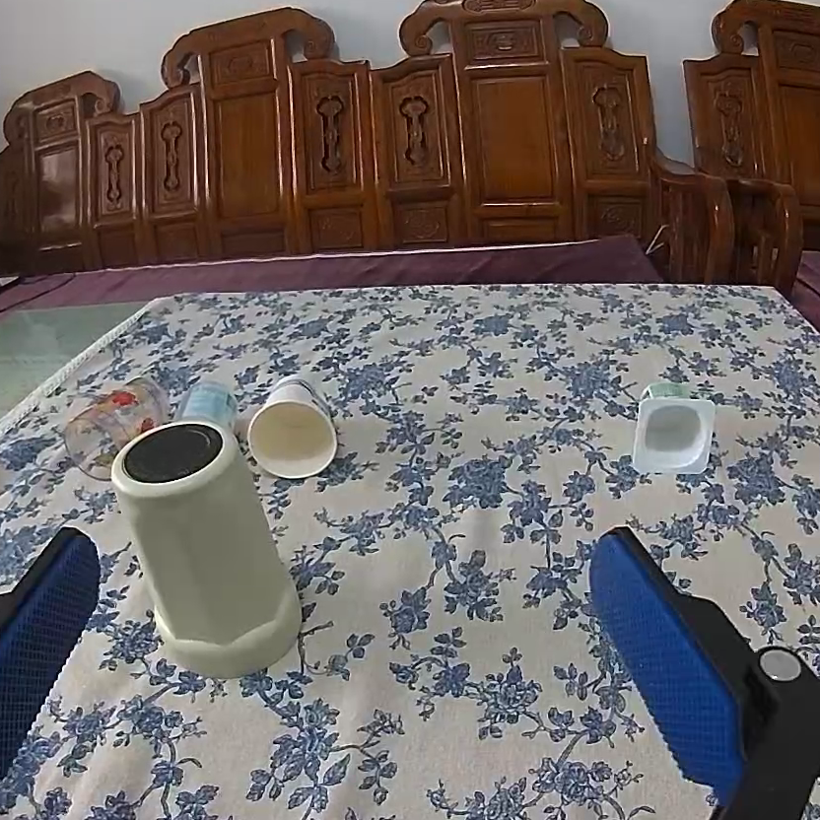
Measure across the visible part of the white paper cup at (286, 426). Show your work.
Real size ~ 7.6 cm
Edge pixels: (268, 397), (316, 473)
Size in pixels = sqrt((316 - 268)**2 + (473 - 397)**2) = 90 px
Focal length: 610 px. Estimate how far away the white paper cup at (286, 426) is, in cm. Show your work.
Distance = focal length * real size / size in pixels = 610 * 7.6 / 90 = 51.5 cm
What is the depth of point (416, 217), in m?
1.475
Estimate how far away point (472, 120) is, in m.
1.388
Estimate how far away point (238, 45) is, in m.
1.495
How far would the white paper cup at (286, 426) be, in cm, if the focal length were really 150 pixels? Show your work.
Distance = focal length * real size / size in pixels = 150 * 7.6 / 90 = 12.7 cm
